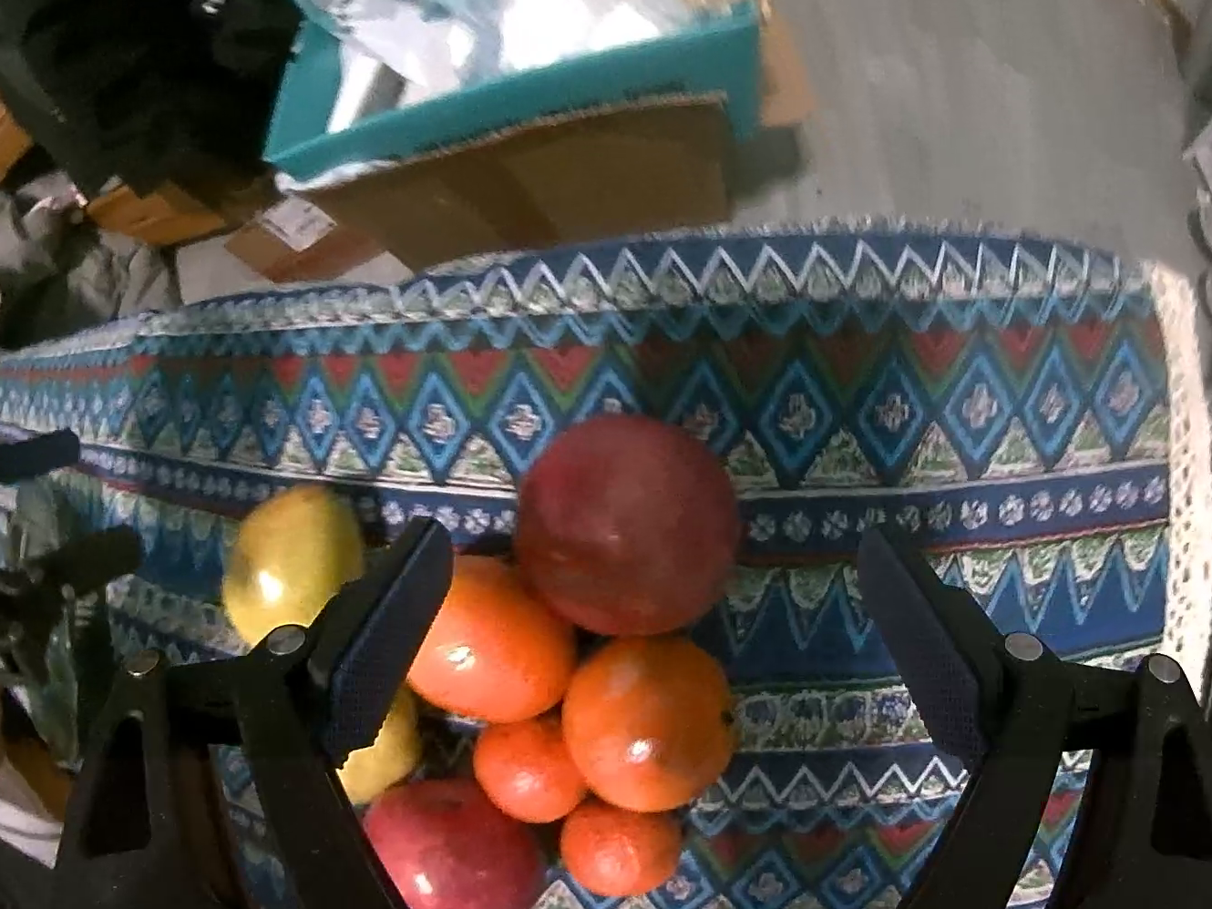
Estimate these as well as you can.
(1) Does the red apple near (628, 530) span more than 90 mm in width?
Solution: No
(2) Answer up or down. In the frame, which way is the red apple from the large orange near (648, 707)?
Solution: up
